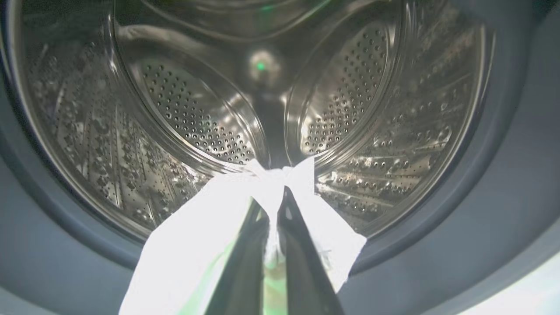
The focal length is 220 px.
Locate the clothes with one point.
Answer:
(205, 228)

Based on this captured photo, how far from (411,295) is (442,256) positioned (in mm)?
35

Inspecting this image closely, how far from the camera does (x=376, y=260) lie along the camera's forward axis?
0.184 meters

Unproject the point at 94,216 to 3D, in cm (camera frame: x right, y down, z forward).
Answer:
(-15.4, 5.3, 17.3)

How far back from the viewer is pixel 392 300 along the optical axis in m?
0.155

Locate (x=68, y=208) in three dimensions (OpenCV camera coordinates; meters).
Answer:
(-0.160, 0.041, 0.155)

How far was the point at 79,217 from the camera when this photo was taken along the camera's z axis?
161mm

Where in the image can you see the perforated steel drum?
[192,114]

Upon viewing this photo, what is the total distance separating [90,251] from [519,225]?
10.83 inches

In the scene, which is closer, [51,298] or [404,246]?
[51,298]

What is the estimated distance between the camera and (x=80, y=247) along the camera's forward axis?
14.9cm

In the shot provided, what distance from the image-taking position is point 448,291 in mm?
132

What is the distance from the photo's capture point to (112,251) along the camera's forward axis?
169 mm

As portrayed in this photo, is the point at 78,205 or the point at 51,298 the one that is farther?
the point at 78,205

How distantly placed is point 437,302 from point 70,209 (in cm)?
26.9

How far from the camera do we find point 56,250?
130 millimetres

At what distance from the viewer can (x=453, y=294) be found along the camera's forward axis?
0.424 feet
